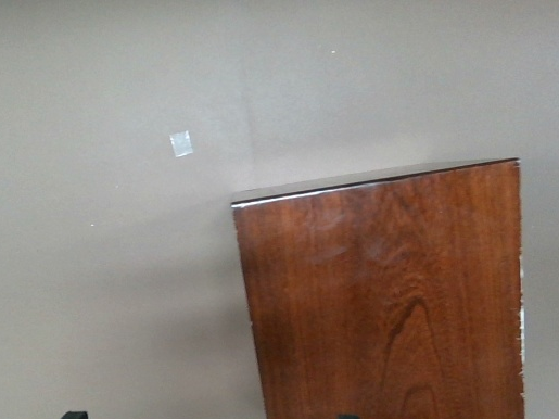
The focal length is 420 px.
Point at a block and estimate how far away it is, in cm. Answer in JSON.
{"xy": [382, 281], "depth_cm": 38.5}
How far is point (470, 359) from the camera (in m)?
0.402
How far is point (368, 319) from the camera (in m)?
0.392
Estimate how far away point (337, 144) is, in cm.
56.0
